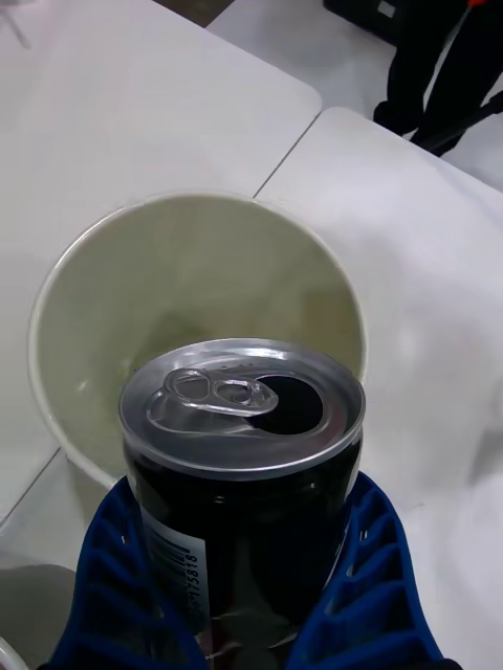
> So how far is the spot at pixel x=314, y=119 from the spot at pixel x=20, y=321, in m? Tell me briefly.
Just about 0.508 m.
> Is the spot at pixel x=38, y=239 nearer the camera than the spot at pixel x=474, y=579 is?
no
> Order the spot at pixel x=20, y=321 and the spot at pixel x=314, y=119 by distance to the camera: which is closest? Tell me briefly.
The spot at pixel x=20, y=321 is nearer the lens.
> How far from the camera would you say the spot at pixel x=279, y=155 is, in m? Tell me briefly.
0.597 m from the camera.
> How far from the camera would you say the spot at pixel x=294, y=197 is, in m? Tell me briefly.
That's 0.575 m.
